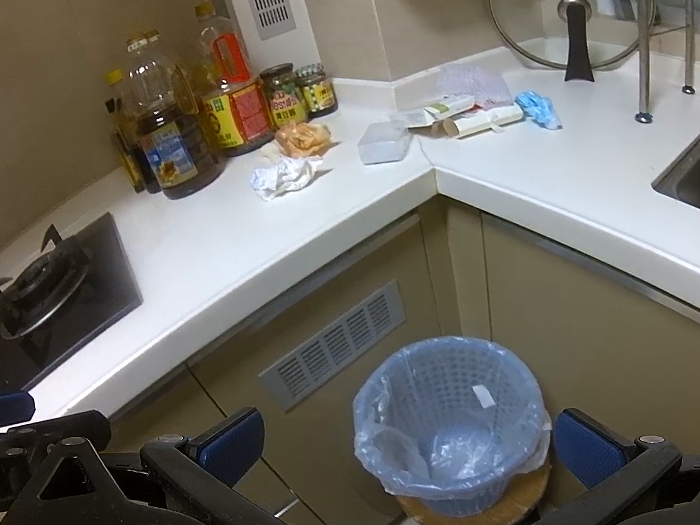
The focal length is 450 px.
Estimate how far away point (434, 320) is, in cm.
70.3
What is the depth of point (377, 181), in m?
0.533
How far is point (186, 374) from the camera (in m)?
0.443
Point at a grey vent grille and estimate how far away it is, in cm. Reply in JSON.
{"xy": [358, 329], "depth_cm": 59.7}
